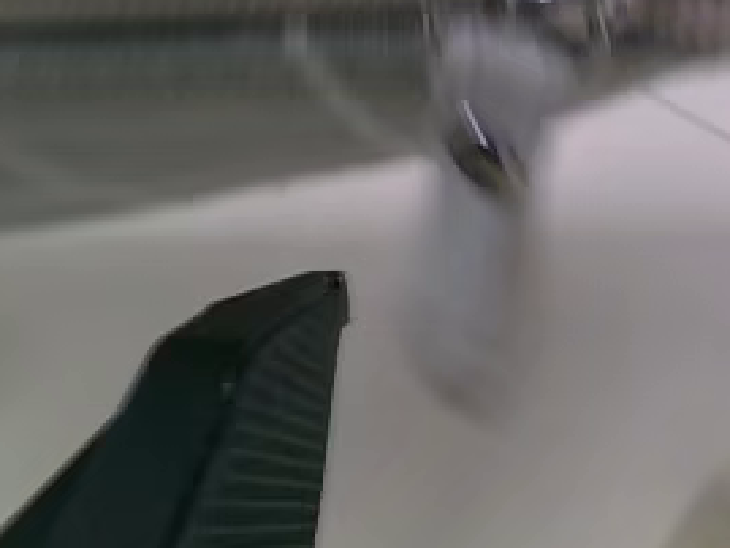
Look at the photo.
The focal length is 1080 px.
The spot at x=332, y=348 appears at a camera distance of 3.7 inches.
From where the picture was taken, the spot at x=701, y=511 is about 6.9 inches away.
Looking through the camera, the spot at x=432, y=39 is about 3.7 inches away.
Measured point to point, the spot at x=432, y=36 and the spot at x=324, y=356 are 1.2 inches apart.
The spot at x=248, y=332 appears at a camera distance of 3.2 inches.
